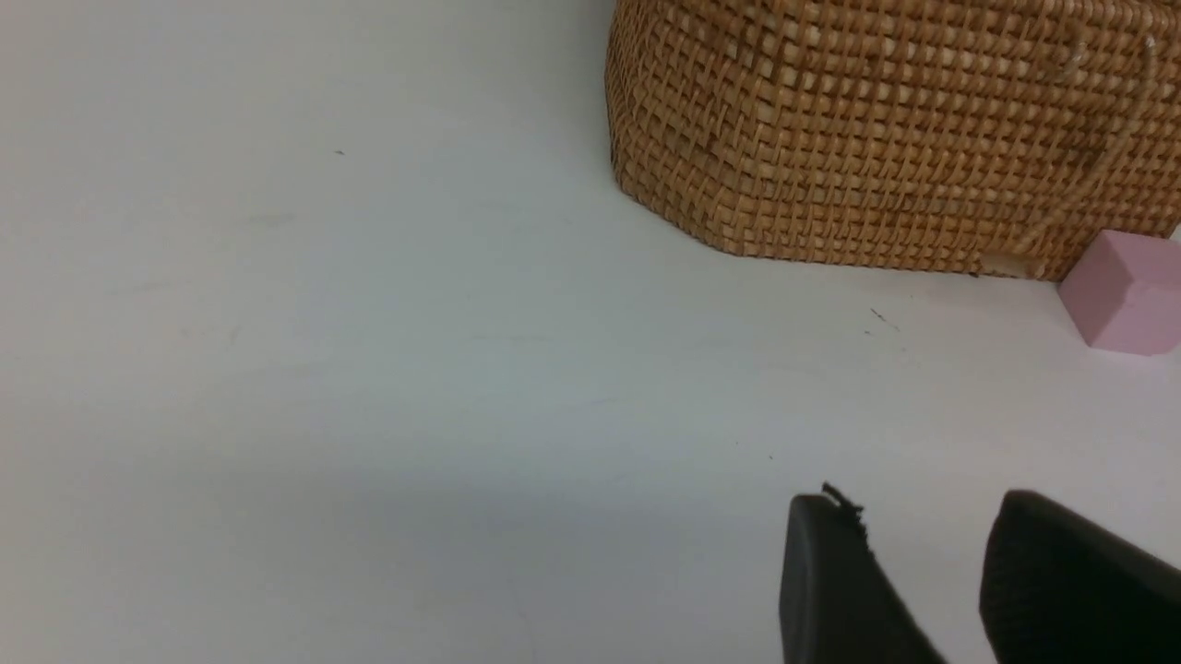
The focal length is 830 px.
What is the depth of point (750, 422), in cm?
27.4
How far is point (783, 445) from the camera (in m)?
0.270
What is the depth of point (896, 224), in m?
0.328
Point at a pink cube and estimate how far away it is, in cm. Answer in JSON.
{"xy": [1121, 287], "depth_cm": 32.2}
